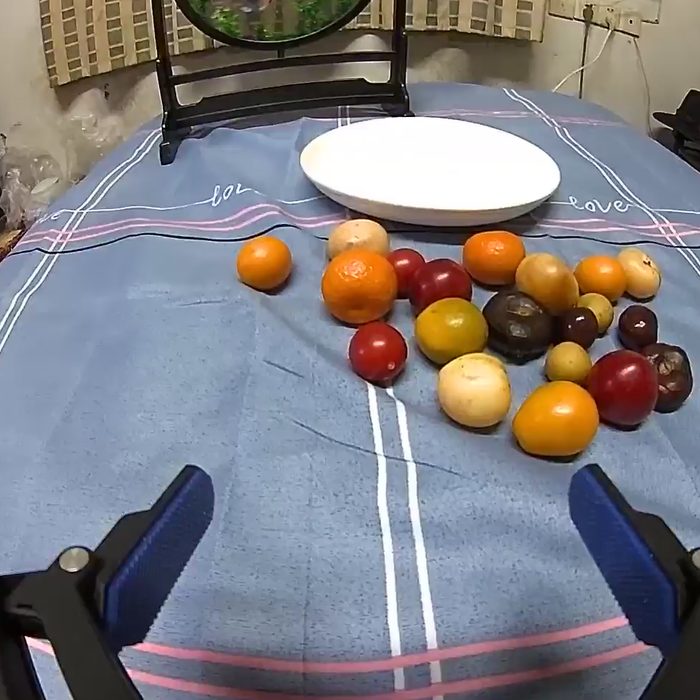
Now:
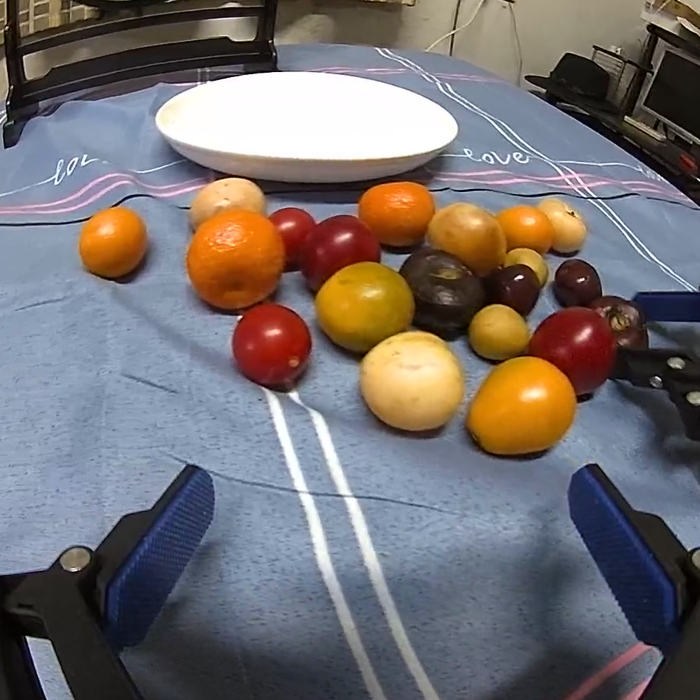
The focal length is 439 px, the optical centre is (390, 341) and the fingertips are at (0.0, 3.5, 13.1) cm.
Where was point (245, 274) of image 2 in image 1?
[366, 299]
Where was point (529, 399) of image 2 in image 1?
[559, 413]
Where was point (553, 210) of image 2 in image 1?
[629, 261]
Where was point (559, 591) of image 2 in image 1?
[548, 559]
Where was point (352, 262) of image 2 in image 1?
[446, 297]
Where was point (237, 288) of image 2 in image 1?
[359, 308]
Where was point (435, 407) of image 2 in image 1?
[486, 409]
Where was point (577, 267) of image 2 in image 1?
[637, 314]
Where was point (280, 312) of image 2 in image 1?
[386, 329]
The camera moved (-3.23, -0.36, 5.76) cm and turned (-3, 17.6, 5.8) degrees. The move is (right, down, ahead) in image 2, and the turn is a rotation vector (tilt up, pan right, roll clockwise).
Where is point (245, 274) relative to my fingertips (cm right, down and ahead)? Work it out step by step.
Match in image 1: (366, 299)
Lens distortion: too large to triangulate
Depth by eye ≈ 18.1 cm
Right of the camera ≈ -6.2 cm
Down from the camera ≈ -2.9 cm
From the fingertips = (right, down, depth) - fingertips = (-6.2, -2.9, 18.1) - (0.0, 3.5, 13.1) = (-6.2, -6.4, 5.0) cm
If I closed now, would that point be between the fingertips? no
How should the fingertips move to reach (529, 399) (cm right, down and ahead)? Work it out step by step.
Match in image 1: (559, 413)
Lens distortion: small
Without the rotation = (559, 413) rotated by (3, -17.6, -5.8) degrees = (421, 376)
Shift in x = 421 - 529 = -108 px
Pixels from centre = 421 - 390 = 31 px
Depth = (focal length * move right - pixels from centre * move ahead) / shift = (439 * (-3.23) - 31 * 5.76) / (-108) = (-1417.97 - 178.56) / (-108) = -1596.53 / (-108) = 14.8 cm
Right of the camera ≈ 4.9 cm
Down from the camera ≈ 2.0 cm
From the fingertips = (right, down, depth) - fingertips = (4.9, 2.0, 14.8) - (0.0, 3.5, 13.1) = (4.9, -1.5, 1.7) cm
If I closed now, would that point be between the fingertips? no
